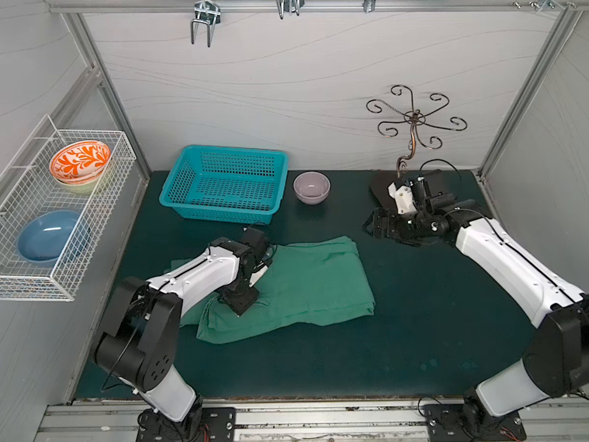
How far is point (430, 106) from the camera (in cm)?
95.0
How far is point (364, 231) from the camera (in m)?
0.83
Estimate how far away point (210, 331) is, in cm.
83.8
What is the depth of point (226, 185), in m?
1.20
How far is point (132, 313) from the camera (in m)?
0.50
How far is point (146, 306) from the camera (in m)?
0.51
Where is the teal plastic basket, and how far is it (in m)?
(252, 180), 1.201 m
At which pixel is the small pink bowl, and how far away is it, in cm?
(311, 187), 114.5 cm
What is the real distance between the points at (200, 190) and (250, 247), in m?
0.56
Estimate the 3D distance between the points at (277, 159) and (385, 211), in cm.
49.3
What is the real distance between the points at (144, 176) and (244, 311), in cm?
69.0
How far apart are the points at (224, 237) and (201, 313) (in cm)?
24.0
